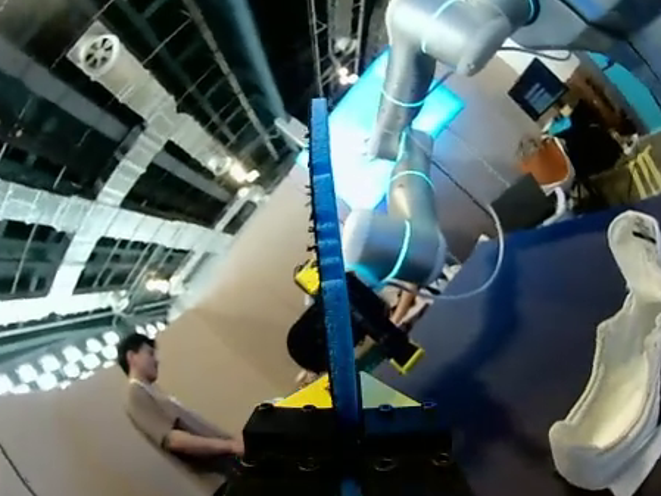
**Estimate how far from the lens the spot at (488, 225) is.**
216 centimetres

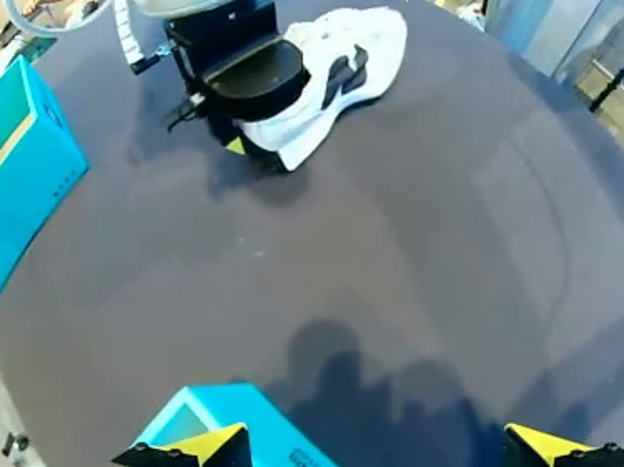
**Estimate how far from the lens the spot at (534, 172) is.**
39 centimetres

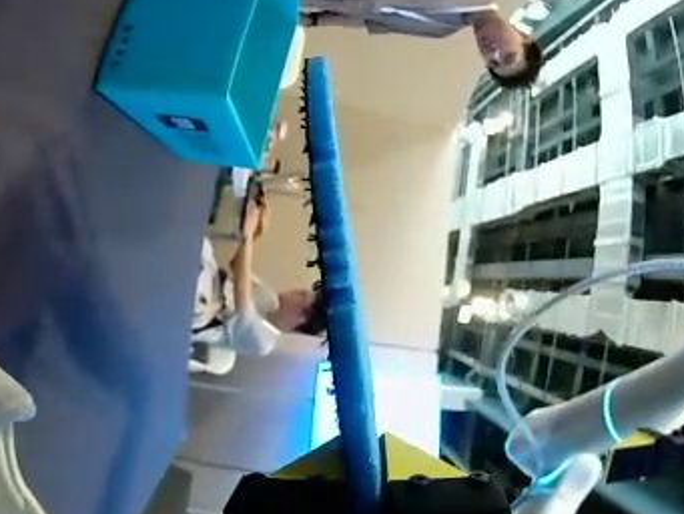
**Estimate how far from the lens the spot at (378, 508) is.**
8 centimetres

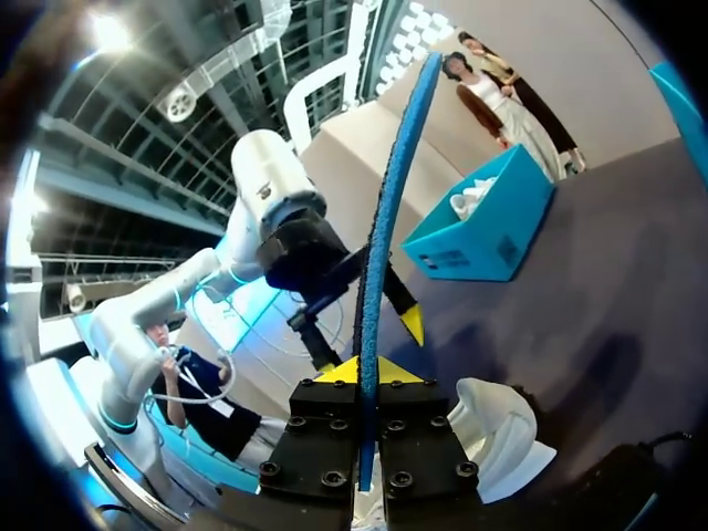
**Estimate how far from the lens the insole at (387, 199) is.**
8 centimetres

